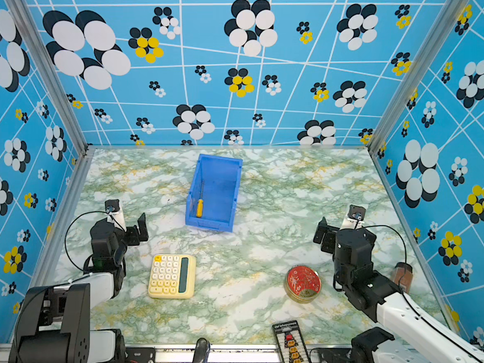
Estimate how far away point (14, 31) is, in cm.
85.2
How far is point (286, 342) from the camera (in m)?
0.766
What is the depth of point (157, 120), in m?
1.178
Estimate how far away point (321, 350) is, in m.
0.764
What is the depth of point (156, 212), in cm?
103.7
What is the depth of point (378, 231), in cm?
98.3
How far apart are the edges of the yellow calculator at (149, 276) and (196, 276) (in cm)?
13.4
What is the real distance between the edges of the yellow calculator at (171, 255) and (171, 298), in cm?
11.8
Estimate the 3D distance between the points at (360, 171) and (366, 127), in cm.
18.4
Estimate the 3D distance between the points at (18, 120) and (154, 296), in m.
0.637
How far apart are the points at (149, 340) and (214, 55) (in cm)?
84.7
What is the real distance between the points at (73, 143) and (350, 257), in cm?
105.9
